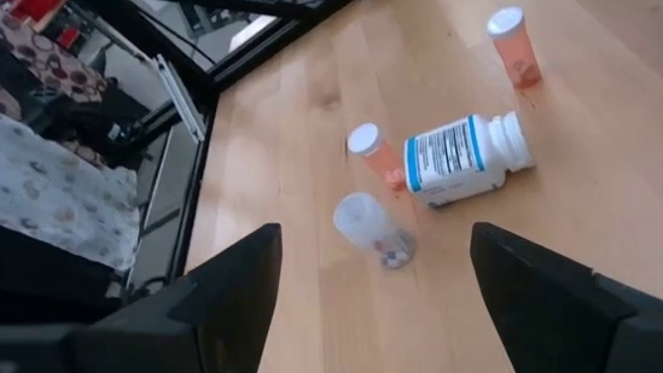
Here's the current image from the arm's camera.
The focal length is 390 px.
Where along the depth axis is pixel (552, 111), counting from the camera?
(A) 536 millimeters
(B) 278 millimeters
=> B
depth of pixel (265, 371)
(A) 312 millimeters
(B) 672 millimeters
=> A
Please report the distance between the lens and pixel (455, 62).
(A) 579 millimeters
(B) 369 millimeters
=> B
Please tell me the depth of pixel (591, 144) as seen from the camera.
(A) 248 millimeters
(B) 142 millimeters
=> A
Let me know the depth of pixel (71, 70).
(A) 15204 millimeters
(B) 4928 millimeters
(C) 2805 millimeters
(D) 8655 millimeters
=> C
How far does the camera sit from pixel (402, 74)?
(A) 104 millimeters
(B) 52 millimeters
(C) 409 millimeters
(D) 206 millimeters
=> C
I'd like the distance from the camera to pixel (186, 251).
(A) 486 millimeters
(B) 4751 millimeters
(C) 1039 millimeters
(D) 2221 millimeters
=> A
